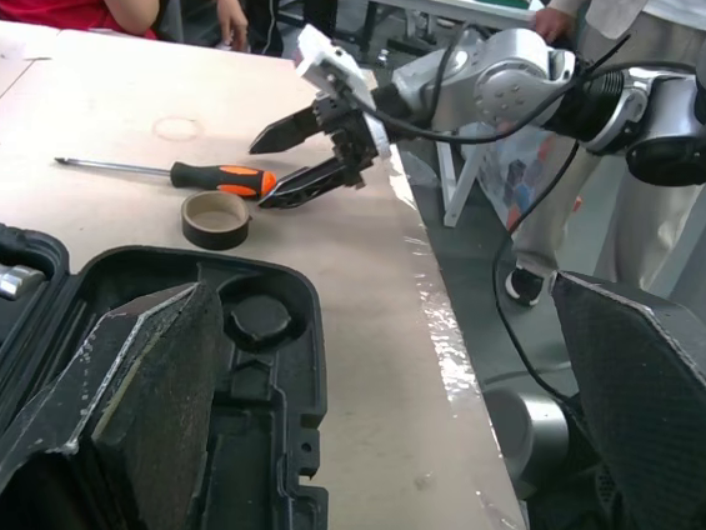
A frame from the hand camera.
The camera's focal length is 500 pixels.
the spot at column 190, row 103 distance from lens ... 48.5 centimeters
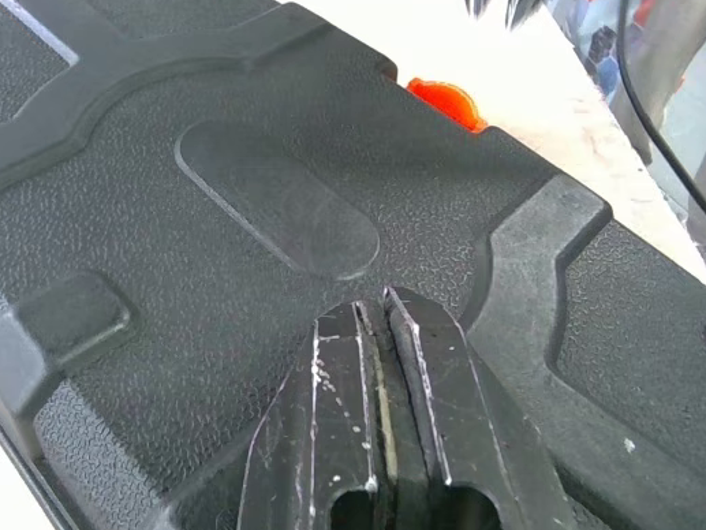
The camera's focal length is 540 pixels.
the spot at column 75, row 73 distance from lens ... 15.5 centimeters
